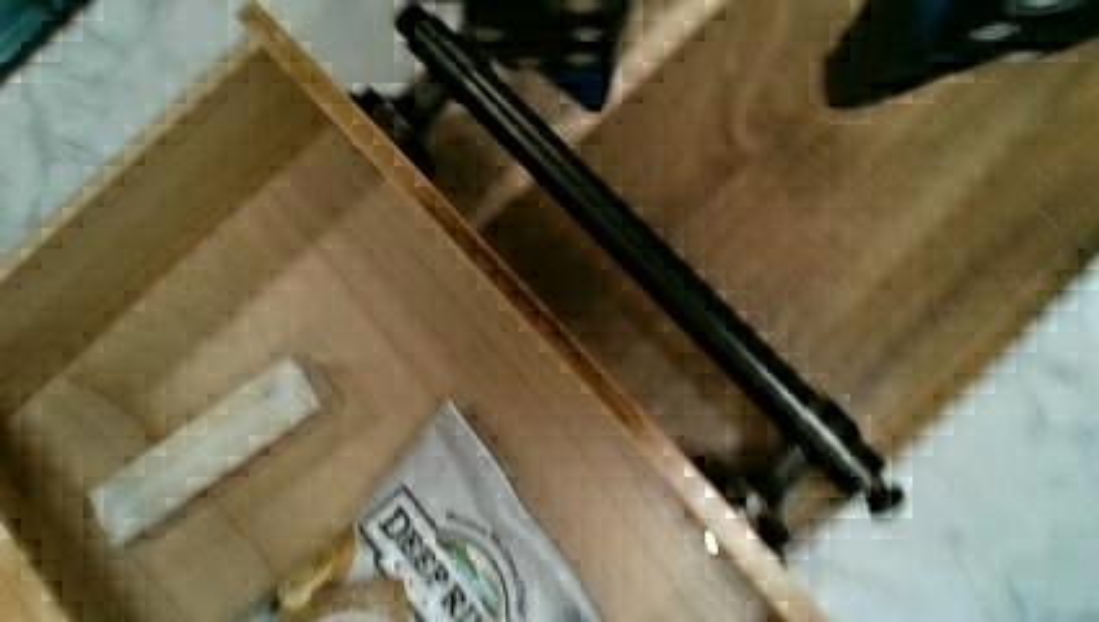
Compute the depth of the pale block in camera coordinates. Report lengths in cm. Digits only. 38.0
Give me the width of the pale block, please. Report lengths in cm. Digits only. 3.0
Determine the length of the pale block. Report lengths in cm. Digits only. 11.9
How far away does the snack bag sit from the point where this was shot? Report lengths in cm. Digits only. 35.8
